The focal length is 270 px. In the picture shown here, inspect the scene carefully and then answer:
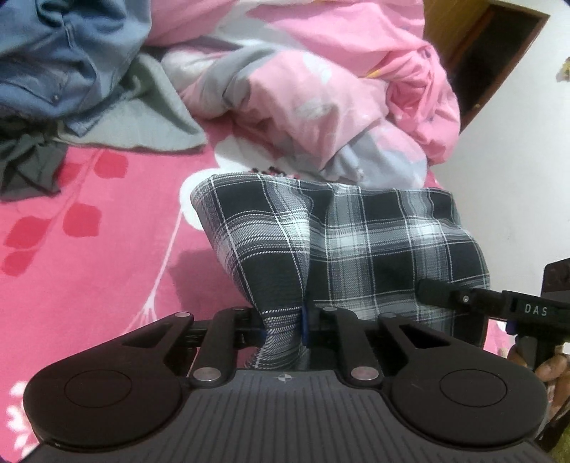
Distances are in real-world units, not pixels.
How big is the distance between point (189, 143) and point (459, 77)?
2.478 meters

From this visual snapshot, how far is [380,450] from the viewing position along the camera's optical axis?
0.118ft

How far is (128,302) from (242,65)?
310mm

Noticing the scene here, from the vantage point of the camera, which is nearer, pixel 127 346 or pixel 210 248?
pixel 127 346

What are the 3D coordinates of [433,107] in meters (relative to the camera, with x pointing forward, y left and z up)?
(0.637, -0.444, 0.382)

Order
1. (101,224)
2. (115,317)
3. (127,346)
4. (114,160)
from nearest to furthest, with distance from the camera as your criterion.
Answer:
(127,346) < (115,317) < (101,224) < (114,160)

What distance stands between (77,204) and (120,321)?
0.140 meters

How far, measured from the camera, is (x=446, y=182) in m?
1.551

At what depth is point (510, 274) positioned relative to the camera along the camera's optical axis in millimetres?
972

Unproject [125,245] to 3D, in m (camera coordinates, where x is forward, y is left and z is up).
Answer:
(0.217, 0.152, -0.011)

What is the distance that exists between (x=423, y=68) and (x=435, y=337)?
29.88 inches

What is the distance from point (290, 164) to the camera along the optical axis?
0.418 metres

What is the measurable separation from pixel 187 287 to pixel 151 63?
35.2cm

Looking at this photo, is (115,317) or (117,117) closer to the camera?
(115,317)

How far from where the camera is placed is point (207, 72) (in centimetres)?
31.9

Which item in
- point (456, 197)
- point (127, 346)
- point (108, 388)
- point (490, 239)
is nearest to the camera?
point (108, 388)

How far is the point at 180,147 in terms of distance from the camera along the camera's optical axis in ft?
1.052

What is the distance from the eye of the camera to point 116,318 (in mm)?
173

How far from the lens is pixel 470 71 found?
1.518m

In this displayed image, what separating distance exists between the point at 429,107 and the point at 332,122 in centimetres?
50.9

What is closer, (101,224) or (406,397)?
(406,397)

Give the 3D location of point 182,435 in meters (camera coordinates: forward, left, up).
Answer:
(0.039, 0.021, -0.041)

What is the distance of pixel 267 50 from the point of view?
0.283m
